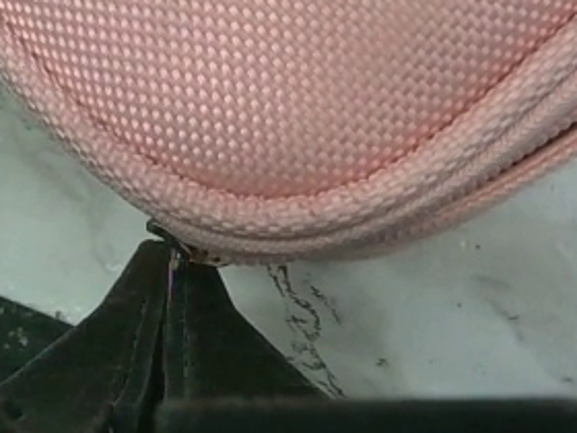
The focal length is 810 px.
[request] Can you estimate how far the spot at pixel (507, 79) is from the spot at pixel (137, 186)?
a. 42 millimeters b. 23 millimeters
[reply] a.
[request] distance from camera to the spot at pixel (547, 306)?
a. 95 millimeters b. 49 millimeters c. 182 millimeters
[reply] c.
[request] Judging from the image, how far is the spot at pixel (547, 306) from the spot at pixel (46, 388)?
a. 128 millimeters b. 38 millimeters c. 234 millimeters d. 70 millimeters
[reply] a.
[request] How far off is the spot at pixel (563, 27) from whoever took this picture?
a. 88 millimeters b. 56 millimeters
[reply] a.
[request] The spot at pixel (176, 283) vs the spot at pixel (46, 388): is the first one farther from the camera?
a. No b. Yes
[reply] b.
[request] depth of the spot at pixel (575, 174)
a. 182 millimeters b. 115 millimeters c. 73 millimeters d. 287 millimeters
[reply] a.
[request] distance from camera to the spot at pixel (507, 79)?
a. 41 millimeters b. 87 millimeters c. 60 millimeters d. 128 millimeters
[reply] b.
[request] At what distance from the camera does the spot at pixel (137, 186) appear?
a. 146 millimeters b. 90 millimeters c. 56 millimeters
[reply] b.
